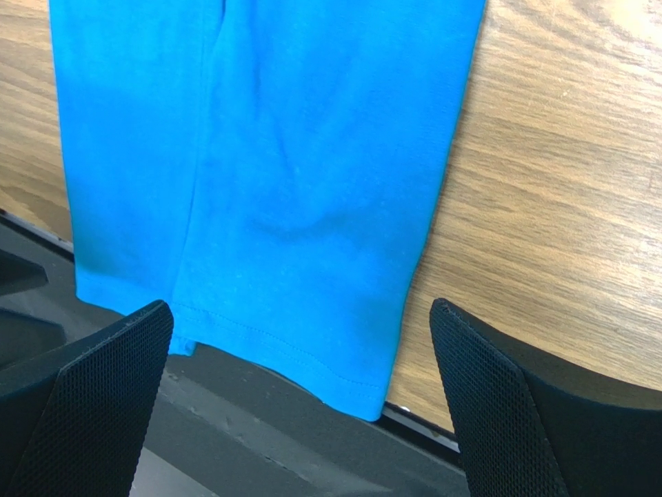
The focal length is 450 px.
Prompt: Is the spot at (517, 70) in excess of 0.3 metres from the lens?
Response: No.

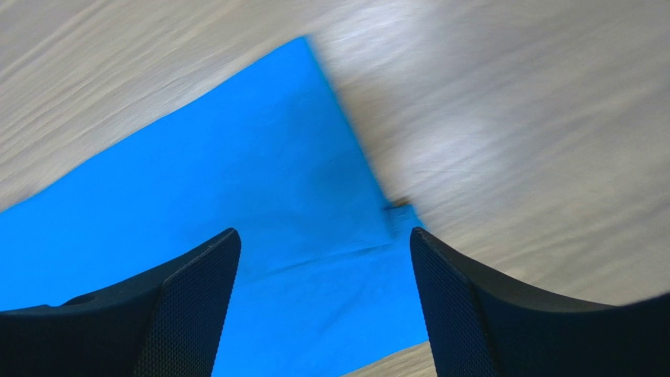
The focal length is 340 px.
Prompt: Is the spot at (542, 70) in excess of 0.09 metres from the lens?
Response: Yes.

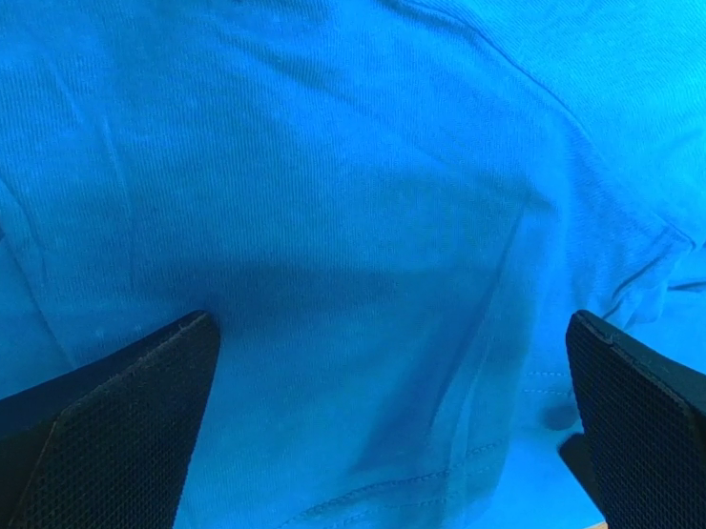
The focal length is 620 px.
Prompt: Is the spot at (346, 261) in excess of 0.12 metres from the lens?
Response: Yes.

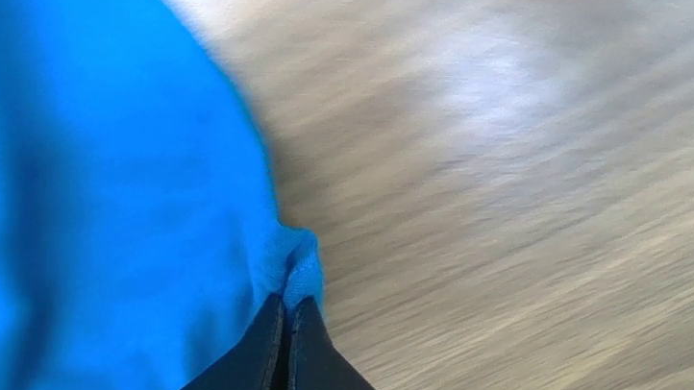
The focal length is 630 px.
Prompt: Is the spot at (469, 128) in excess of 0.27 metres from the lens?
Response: No.

